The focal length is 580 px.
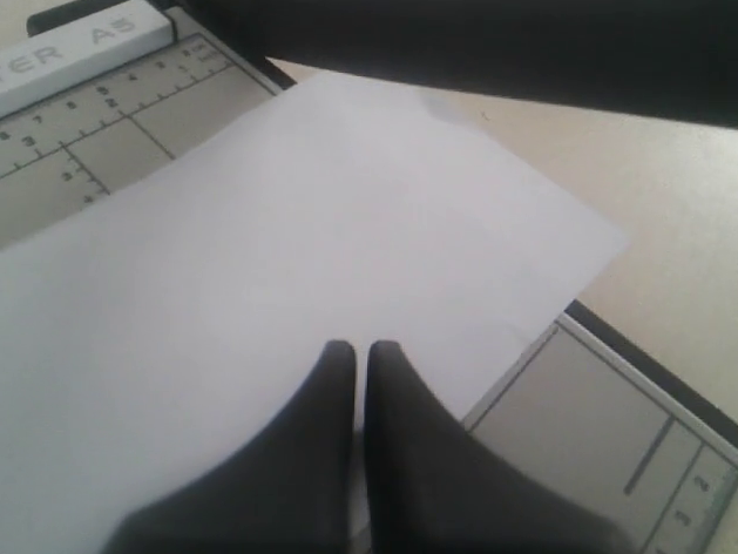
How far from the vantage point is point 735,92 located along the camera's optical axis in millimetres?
98

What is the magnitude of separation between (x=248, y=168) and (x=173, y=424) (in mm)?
78

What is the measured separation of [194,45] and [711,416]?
0.622ft

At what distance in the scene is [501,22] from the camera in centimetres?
12.5

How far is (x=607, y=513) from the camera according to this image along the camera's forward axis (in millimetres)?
126

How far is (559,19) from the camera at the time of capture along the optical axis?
0.377 ft

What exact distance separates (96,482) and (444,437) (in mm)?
78

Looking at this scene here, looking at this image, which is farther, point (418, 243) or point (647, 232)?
point (647, 232)

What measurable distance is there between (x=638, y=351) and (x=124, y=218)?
0.14 m

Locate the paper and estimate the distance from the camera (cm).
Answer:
(290, 231), 16.0 cm

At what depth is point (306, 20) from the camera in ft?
0.56

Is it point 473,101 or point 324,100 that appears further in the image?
point 473,101

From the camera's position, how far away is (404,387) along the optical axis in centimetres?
9.6

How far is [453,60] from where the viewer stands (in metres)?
0.14

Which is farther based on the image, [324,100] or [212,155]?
[324,100]

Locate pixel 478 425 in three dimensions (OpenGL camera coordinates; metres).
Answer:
(0.025, -0.034, -0.134)

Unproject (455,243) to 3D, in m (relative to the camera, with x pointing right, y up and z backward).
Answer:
(0.025, 0.010, -0.169)

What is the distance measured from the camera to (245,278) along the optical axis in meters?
0.15

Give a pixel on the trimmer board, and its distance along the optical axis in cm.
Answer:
(582, 420), 13.7 cm
